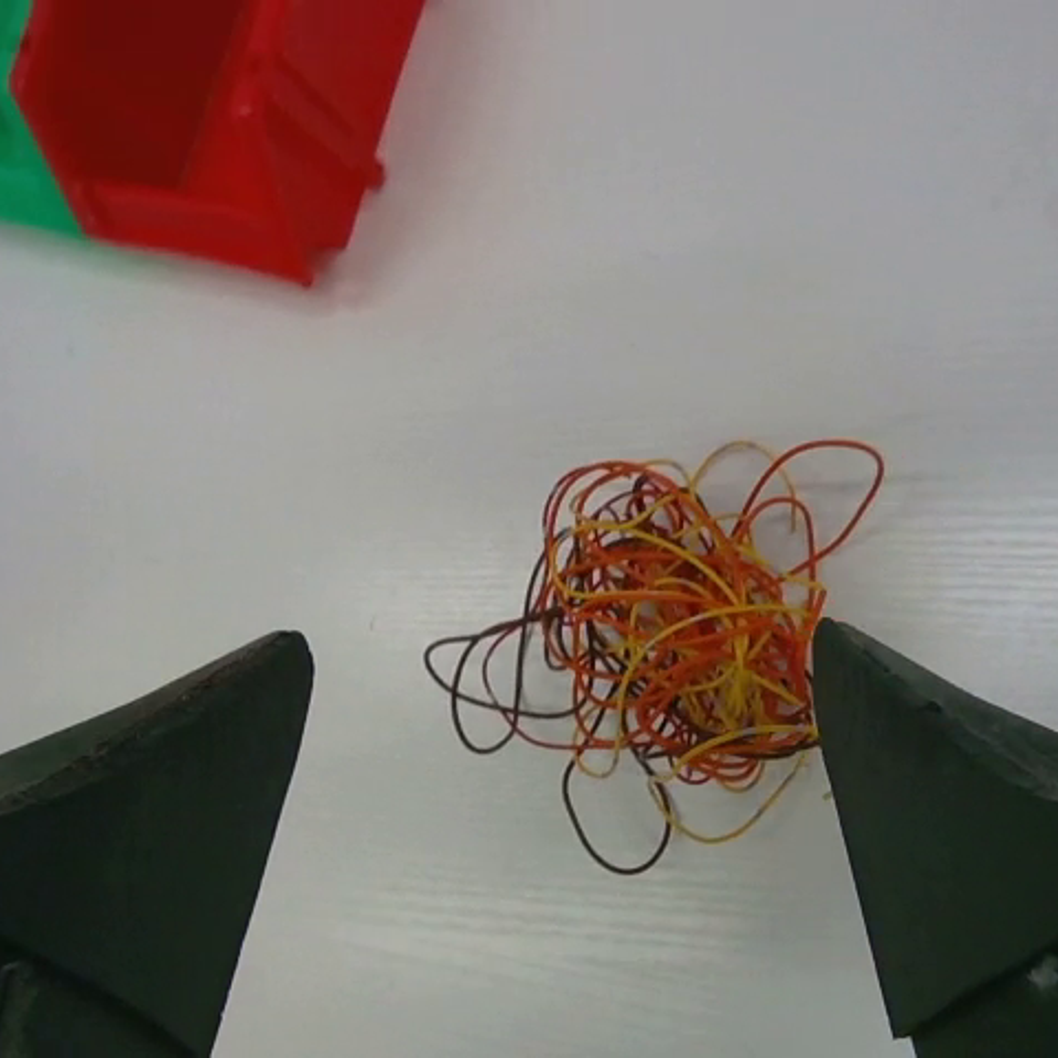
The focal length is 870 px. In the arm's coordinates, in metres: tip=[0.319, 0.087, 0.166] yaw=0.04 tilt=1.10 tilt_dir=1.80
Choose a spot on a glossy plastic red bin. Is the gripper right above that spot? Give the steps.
Glossy plastic red bin: at (203, 126)
Spot straight below the gripper: (715, 671)
Gap right in the image ≈ -0.218 m
Gap up in the image ≈ 0.244 m
Image right, in the arm's axes = (cos(yaw), sin(yaw)) = (cos(0.04), sin(0.04)) = (0.999, 0.040)
Image up, in the arm's axes = (-sin(yaw), cos(yaw)) = (-0.040, 0.999)
Move = gap right × image right + gap up × image up = -0.218 × (0.999, 0.040) + 0.244 × (-0.040, 0.999) = (-0.228, 0.235) m
Target = tip + move = (0.319, 0.087) + (-0.228, 0.235) = (0.091, 0.322) m
Length of the move = √((-0.228)² + 0.235²) = 0.327 m
Lined up (within 0.02 m)? 0.327 ≥ 0.02, so no
